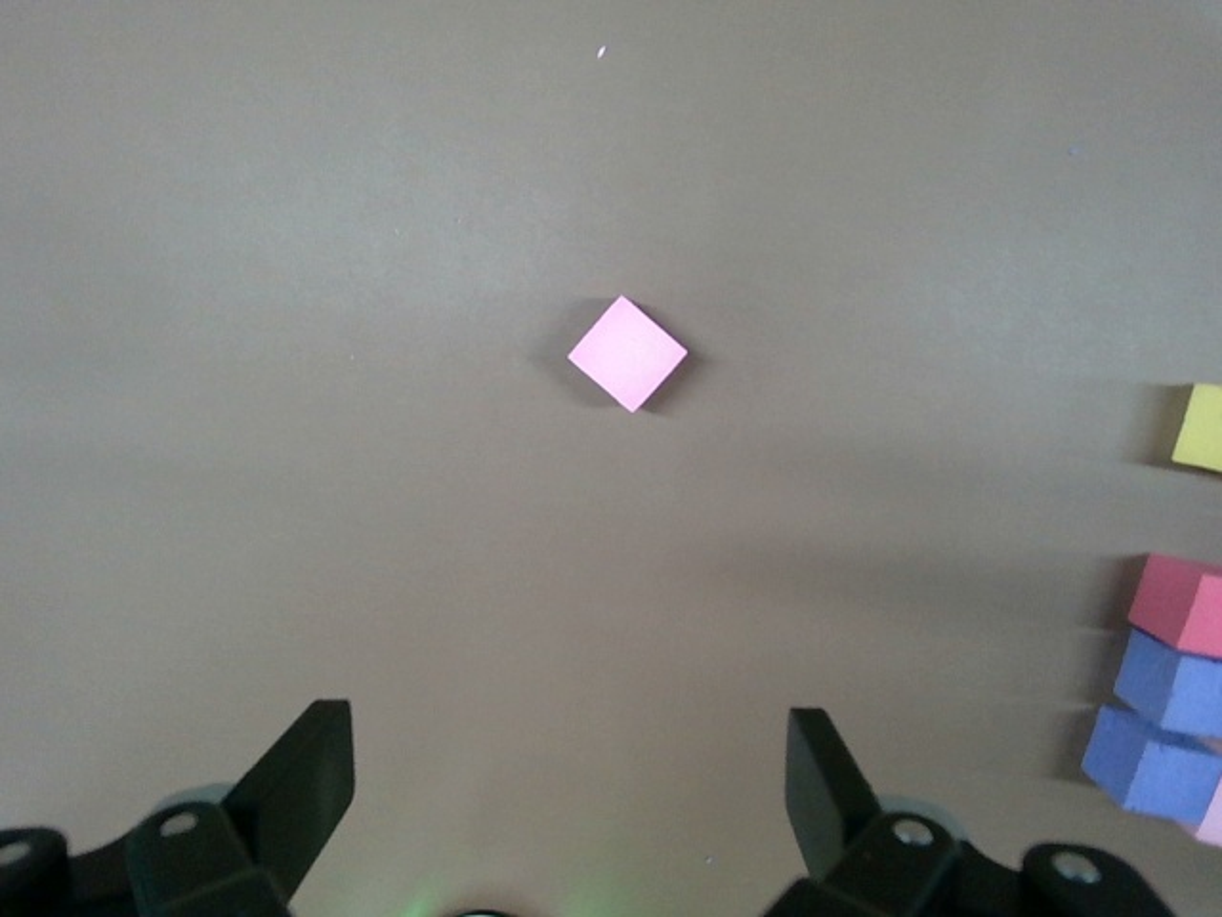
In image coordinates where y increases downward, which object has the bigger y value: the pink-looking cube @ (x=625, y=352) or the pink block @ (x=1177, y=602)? the pink block
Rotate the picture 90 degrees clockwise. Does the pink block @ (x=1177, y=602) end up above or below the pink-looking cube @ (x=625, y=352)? below
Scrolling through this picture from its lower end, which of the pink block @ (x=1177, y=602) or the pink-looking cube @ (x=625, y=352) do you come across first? the pink block
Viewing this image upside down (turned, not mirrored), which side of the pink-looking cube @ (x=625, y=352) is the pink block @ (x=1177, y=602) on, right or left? left
